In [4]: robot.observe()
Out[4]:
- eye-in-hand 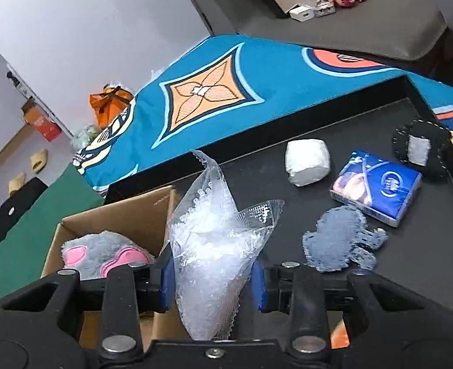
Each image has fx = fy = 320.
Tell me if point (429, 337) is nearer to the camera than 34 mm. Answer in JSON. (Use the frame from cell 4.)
{"value": false}
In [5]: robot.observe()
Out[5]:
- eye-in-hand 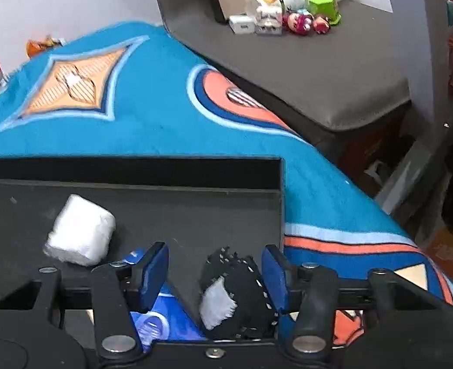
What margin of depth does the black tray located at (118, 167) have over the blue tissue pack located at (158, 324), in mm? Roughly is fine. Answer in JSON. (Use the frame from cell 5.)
{"value_mm": 83}
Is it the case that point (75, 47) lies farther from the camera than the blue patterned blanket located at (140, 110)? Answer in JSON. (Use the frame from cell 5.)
{"value": true}
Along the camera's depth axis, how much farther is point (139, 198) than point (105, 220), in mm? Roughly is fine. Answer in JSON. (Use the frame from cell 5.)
{"value_mm": 37}
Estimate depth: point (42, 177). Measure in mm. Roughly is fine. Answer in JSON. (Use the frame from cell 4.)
{"value_mm": 1714}
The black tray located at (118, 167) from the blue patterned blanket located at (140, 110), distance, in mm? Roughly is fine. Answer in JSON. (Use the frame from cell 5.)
{"value_mm": 109}
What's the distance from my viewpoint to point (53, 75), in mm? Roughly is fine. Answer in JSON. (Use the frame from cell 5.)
{"value_mm": 431}
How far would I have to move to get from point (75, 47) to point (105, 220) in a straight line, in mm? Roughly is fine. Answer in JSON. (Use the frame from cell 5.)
{"value_mm": 420}
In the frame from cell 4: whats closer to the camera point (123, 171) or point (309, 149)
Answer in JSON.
{"value": "point (309, 149)"}
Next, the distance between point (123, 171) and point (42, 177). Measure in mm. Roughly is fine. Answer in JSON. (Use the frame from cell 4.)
{"value_mm": 1520}
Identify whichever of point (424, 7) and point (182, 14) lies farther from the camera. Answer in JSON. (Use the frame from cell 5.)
{"value": "point (182, 14)"}
